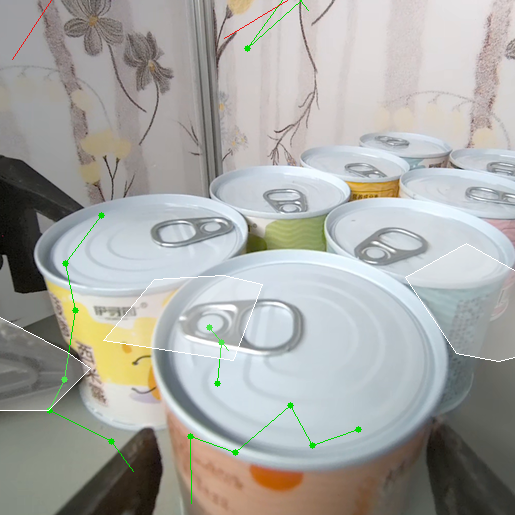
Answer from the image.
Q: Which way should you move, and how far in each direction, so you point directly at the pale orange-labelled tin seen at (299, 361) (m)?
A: 0.003 meters right, 0.027 meters up
